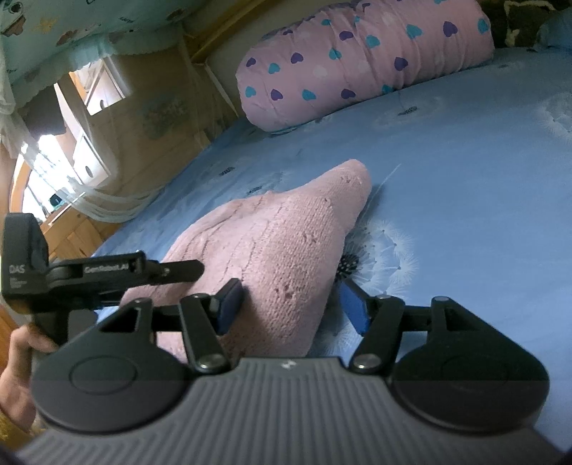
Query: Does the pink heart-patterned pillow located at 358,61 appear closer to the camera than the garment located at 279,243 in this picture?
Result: No
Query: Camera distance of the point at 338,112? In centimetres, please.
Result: 73.5 centimetres
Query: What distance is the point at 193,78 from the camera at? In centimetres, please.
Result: 133.8 centimetres
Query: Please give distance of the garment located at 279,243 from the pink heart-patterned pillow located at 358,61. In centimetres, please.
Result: 66.7 centimetres
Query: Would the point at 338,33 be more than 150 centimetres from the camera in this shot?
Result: No
